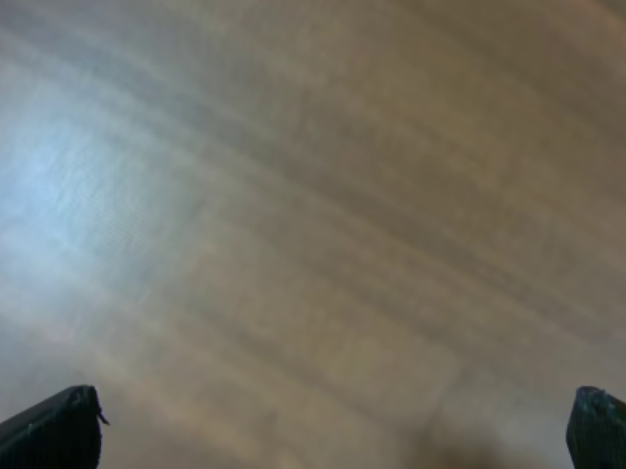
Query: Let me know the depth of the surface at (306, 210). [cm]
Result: 26.8 cm
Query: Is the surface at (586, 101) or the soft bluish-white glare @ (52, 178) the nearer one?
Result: the soft bluish-white glare @ (52, 178)
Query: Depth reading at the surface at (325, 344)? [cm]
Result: 25.2 cm
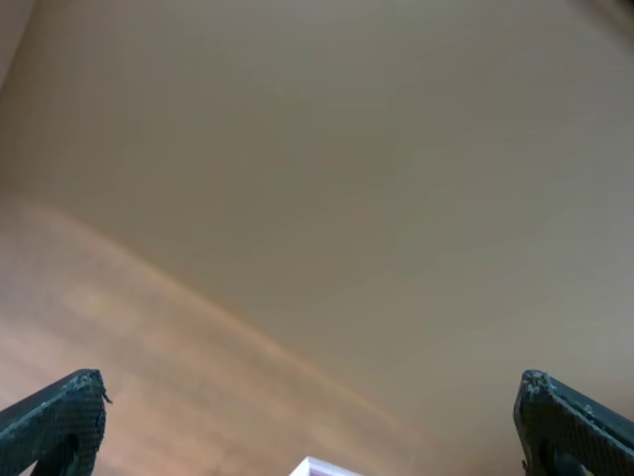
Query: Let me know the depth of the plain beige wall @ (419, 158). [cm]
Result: 69.5 cm
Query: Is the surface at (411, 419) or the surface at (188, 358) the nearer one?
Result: the surface at (188, 358)
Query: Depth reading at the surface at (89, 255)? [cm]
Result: 73.5 cm
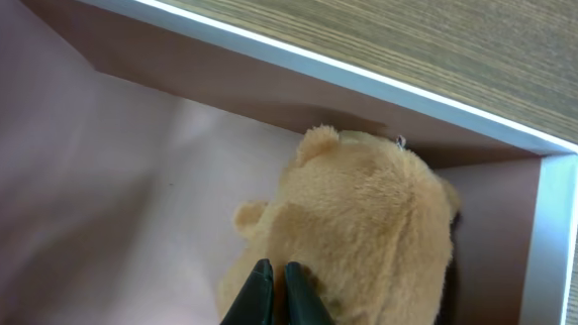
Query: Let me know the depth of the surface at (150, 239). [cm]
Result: 16.5 cm
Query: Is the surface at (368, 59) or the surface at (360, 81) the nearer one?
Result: the surface at (360, 81)
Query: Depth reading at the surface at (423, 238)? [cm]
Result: 10.5 cm
